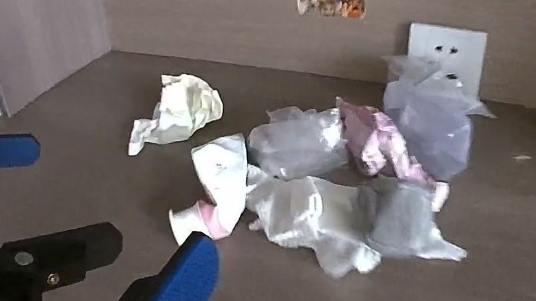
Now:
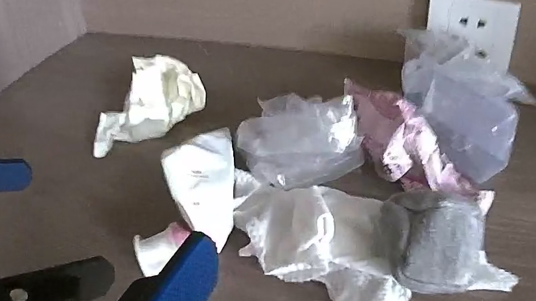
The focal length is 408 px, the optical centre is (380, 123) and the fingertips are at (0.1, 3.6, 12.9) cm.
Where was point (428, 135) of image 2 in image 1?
[399, 140]
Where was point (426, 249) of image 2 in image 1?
[387, 219]
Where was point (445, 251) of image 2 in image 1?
[402, 222]
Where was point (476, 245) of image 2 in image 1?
[428, 220]
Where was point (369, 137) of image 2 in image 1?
[352, 140]
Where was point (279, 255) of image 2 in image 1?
[279, 227]
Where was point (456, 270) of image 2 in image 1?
[410, 236]
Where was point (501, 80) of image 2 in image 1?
[463, 97]
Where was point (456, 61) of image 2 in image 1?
[428, 82]
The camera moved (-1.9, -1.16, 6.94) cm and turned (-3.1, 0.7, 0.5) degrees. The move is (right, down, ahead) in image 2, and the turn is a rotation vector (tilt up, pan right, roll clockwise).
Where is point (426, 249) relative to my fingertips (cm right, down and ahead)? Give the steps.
In image 1: (387, 219)
Lens distortion: small
Without the rotation = (387, 219) rotated by (3.1, -0.7, -0.5) degrees = (383, 196)
Parallax in y = 196 - 249 = -53 px
Pixels from centre = 196 - 123 = 73 px
Depth = (focal length * move down - pixels from centre * move ahead) / parallax = (408 * (-1.16) - 73 * 6.94) / (-53) = (-473.28 - 506.62) / (-53) = -979.9 / (-53) = 18.5 cm
Right of the camera: about 2.2 cm
Down from the camera: about 6.0 cm
From the fingertips = (right, down, depth) - fingertips = (2.2, 6.0, 18.5) - (0.1, 3.6, 12.9) = (2.1, 2.4, 5.6) cm
Would the fingertips close on that exact spot? no
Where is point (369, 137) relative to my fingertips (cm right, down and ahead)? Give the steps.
In image 1: (352, 140)
Lens distortion: small
Without the rotation = (352, 140) rotated by (3.1, -0.7, -0.5) degrees = (347, 118)
Parallax in x = 347 - 369 = -22 px
Pixels from centre = 347 - 380 = -33 px
Depth = (focal length * move right - pixels from centre * move ahead) / parallax = (408 * (-1.9) - (-33) * 6.94) / (-22) = (-775.2 - (-229.02)) / (-22) = -546.18 / (-22) = 24.8 cm
Right of the camera = (x - centre x) * depth / focal length = (369 - 380) * 24.8 / 408 = -0.7 cm
Down from the camera = (y - centre y) * depth / focal length = (137 - 123) * 24.8 / 408 = 0.9 cm
From the fingertips = (right, down, depth) - fingertips = (-0.7, 0.9, 24.8) - (0.1, 3.6, 12.9) = (-0.8, -2.7, 11.9) cm
Would the fingertips close on that exact spot? no
